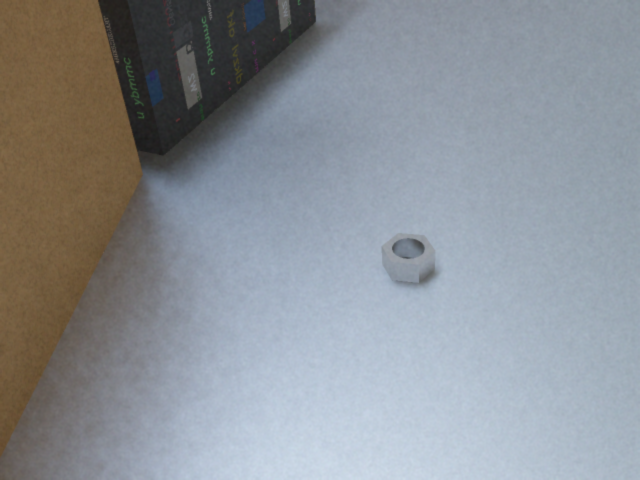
greater camera distance (the nut located at [408, 249], the point at [465, 72]): point at [465, 72]
depth to the point at [399, 188] (cm): 23
measured depth of the point at [90, 18] (cm): 21
less depth (the point at [624, 98] vs the point at [292, 250]): point at [292, 250]
the point at [276, 55] depth (cm): 32
distance from the point at [624, 98] to the nut located at [408, 249] (cm): 12
depth reading for the point at [215, 102] (cm): 28
